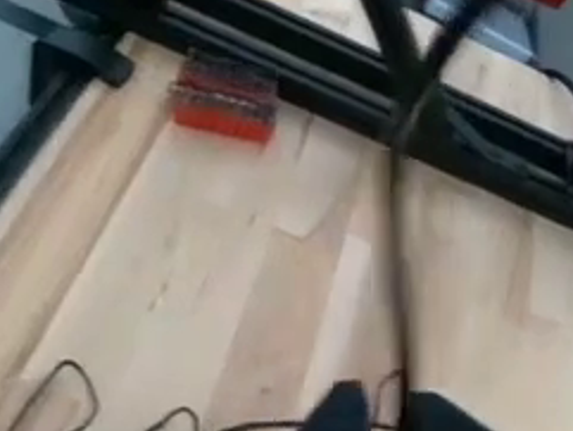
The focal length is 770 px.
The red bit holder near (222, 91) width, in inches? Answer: 2.7 inches
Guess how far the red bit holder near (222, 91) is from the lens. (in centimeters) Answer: 49.8 centimeters
